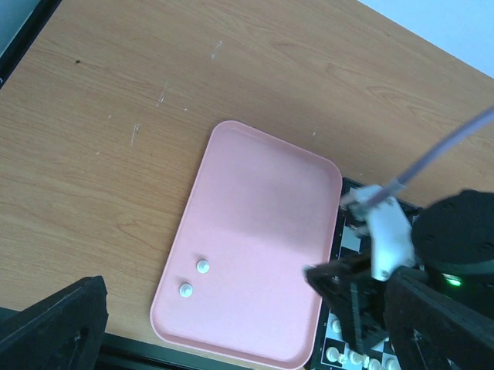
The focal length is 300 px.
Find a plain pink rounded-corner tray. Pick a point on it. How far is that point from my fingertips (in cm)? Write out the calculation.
Where the fingertips would meet: pixel (246, 295), depth ~ 9.5 cm
Plain pink rounded-corner tray: pixel (259, 216), depth ~ 43.1 cm
Ahead = object depth - fingertip depth = 43.1 - 9.5 = 33.6 cm
Right of the fingertips ~ 2.2 cm
Down from the fingertips ~ 0.8 cm
Straight-line distance = sqrt(ahead**2 + right**2 + down**2) = sqrt(33.6**2 + 2.2**2 + 0.8**2) = 33.7 cm
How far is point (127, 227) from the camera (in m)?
0.375
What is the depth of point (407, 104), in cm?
59.0
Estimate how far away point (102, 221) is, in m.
0.367
